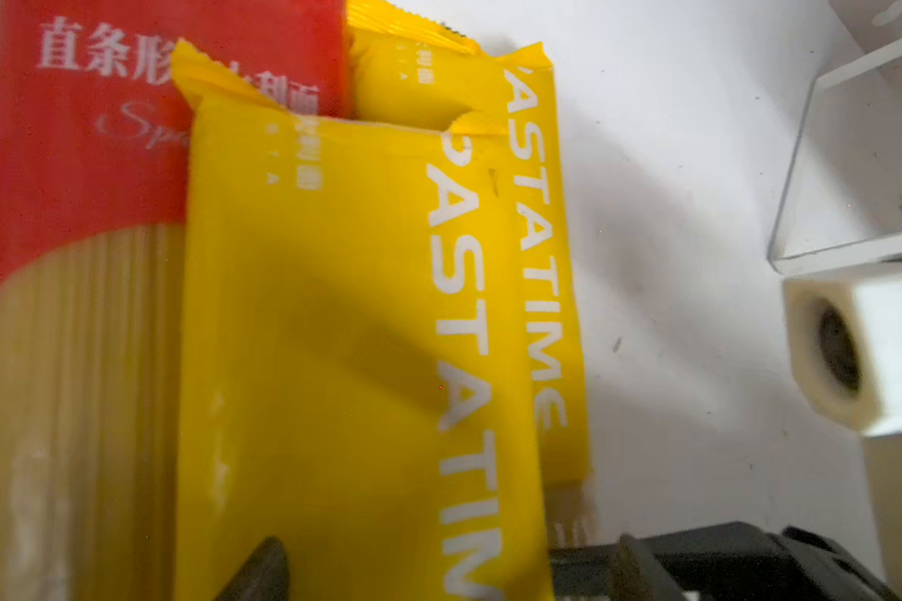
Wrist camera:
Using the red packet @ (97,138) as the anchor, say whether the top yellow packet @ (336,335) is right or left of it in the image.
right

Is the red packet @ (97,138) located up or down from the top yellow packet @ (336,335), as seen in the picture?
up

